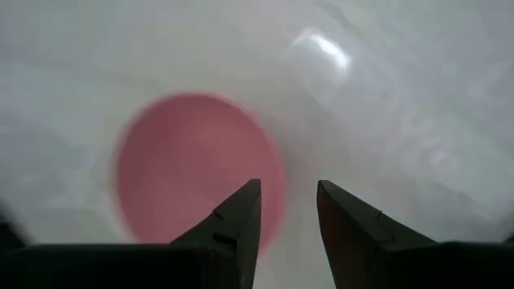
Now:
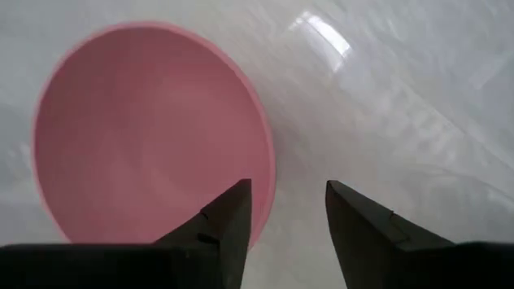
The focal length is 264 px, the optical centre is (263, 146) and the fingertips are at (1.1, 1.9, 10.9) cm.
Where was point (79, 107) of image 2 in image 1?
[145, 150]
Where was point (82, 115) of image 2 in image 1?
[147, 155]
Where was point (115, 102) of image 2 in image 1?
[170, 145]
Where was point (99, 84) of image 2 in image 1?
[160, 134]
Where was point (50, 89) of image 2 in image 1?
[129, 140]
